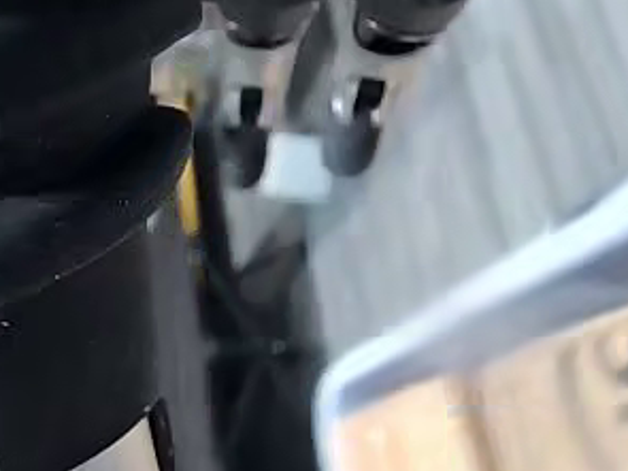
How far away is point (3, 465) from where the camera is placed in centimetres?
7.1

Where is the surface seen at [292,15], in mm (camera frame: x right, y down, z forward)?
(-4, -41, 126)

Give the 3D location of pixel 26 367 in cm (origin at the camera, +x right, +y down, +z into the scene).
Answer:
(-3.2, 1.5, 6.8)

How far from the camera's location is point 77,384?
75 millimetres

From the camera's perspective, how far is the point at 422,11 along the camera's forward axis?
0.393 ft

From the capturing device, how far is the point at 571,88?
886mm

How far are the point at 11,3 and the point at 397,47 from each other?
10.4 cm

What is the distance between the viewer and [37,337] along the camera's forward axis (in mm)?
67

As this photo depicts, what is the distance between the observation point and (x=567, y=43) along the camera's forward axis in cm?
88.9

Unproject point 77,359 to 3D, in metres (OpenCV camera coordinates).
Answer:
(-0.028, 0.015, 0.073)

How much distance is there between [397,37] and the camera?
5.29 inches

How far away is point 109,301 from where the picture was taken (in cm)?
7.3

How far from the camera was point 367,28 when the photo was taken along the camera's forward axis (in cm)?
13.3
